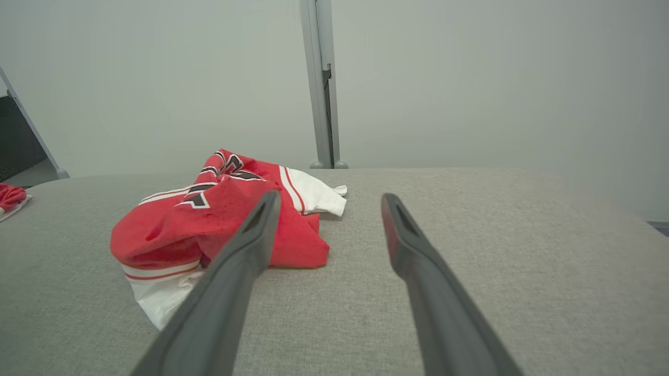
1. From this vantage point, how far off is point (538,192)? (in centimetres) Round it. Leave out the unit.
33
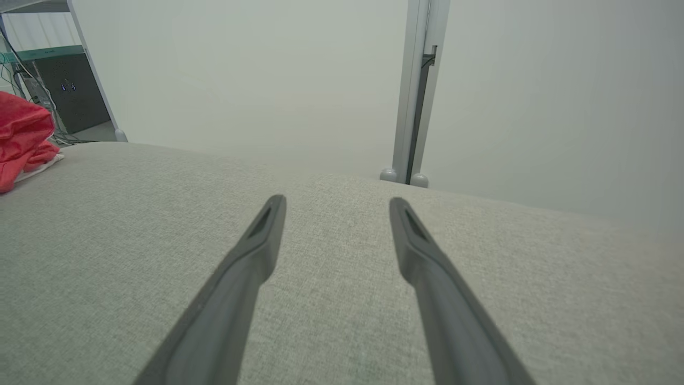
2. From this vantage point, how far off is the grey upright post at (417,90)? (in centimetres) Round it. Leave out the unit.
52
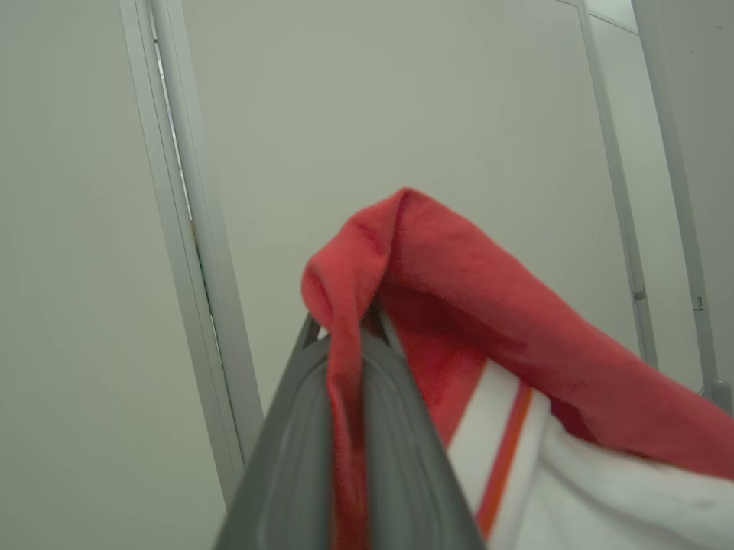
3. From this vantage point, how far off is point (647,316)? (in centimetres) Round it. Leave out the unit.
100
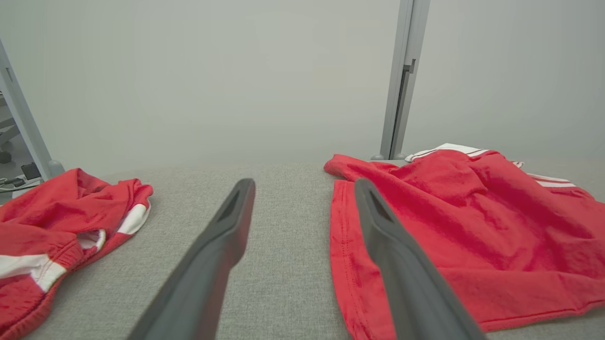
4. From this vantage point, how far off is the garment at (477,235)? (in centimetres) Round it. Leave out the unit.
24
